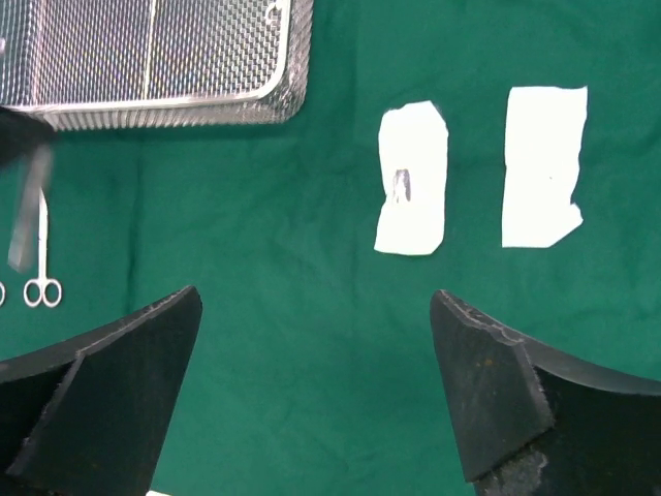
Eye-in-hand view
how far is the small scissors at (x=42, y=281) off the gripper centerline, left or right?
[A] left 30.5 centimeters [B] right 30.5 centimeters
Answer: A
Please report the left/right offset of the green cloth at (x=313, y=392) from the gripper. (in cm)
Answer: left 0.8 centimeters
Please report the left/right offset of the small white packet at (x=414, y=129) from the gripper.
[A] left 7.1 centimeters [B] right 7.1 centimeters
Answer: B
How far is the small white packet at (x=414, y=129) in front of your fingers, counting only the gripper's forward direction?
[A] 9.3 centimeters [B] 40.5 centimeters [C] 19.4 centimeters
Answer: C
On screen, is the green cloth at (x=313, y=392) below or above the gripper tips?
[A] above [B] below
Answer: B
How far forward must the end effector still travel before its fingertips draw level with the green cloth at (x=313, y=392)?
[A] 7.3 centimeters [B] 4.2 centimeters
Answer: B
